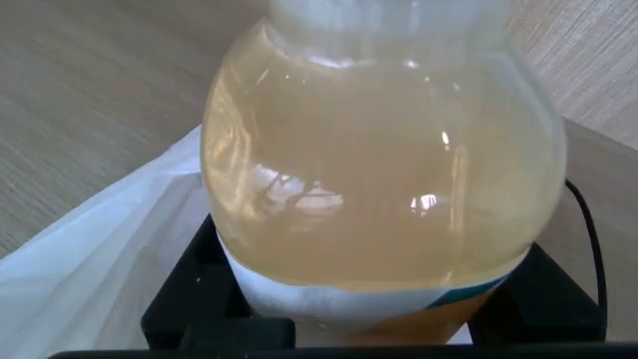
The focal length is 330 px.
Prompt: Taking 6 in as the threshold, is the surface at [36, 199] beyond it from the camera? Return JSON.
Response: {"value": true}

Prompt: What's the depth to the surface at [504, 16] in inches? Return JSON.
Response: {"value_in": 11.9}

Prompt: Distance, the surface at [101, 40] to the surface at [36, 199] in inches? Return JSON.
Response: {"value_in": 7.7}

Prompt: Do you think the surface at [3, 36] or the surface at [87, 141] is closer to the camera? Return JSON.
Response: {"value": "surface at [87, 141]"}

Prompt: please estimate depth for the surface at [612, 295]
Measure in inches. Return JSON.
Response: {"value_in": 9.9}

